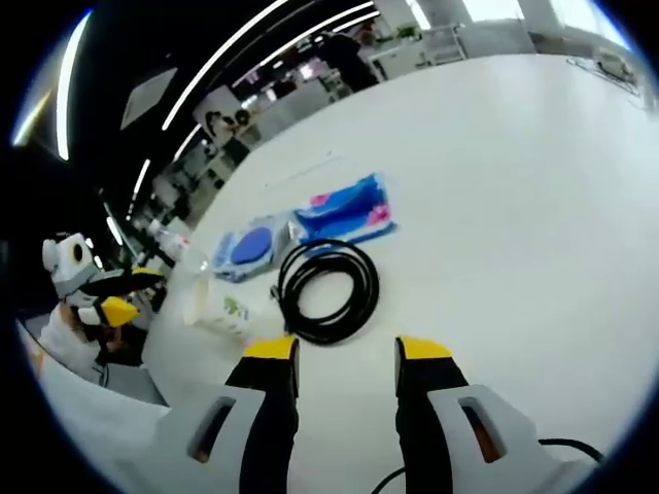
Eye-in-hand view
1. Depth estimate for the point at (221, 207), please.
0.704 metres.
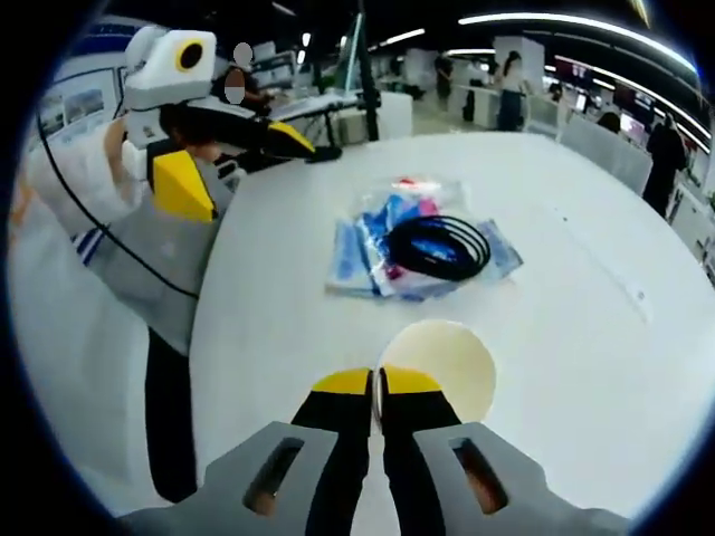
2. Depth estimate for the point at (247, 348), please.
0.211 metres.
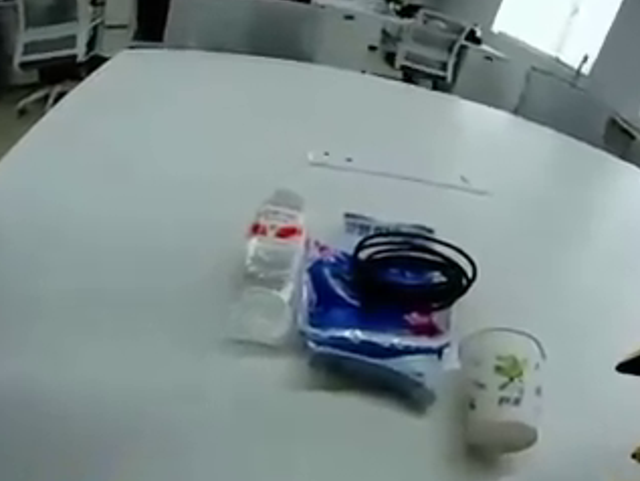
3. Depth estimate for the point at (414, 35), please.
3.030 metres.
